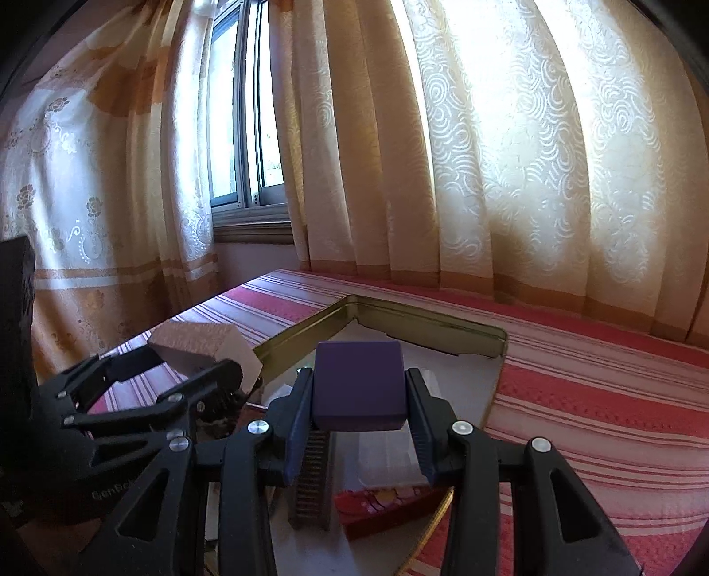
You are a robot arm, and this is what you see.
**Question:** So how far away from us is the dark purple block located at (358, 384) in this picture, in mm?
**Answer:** 109mm

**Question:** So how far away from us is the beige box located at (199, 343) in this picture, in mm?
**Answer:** 137mm

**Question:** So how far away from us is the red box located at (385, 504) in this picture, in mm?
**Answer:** 115mm

